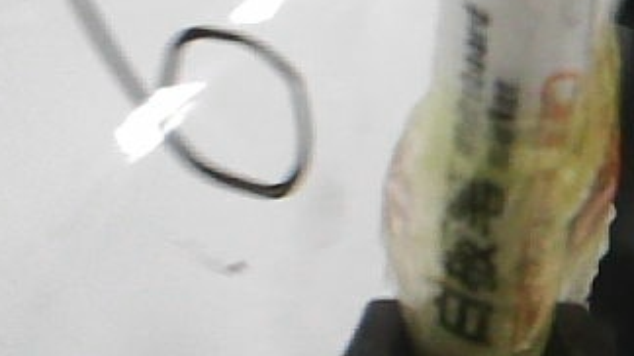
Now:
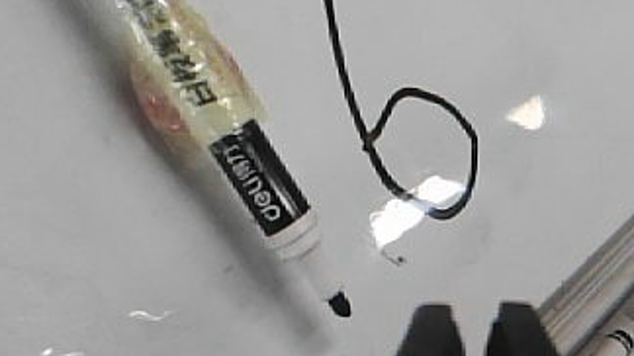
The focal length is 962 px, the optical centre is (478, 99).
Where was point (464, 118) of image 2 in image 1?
[278, 56]
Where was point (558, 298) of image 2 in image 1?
hidden
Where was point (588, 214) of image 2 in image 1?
hidden
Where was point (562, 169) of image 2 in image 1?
[408, 95]
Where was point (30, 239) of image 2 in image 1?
out of view
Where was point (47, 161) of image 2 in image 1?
out of view
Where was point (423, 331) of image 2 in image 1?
on the gripper
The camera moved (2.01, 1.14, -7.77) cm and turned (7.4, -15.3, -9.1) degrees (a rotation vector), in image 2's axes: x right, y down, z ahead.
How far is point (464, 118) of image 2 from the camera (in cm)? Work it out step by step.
Same point in image 1: (278, 56)
Lens distortion: small
Without the rotation = (278, 56) rotated by (-7.4, 15.3, 9.1) degrees = (536, 170)
Parallax in x = 536 - 464 = 72 px
Pixels from centre = 536 - 478 = 58 px
Depth = (focal length · move right - pixels from centre · move ahead) / parallax = (962 · 2.01 - 58 · (-7.77)) / 72 = (1933.62 - (-450.66)) / 72 = 2384.28 / 72 = 33.1 cm
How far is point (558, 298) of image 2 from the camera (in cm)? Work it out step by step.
Same point in image 1: hidden, so can't triangulate
Depth ≈ 32.5 cm
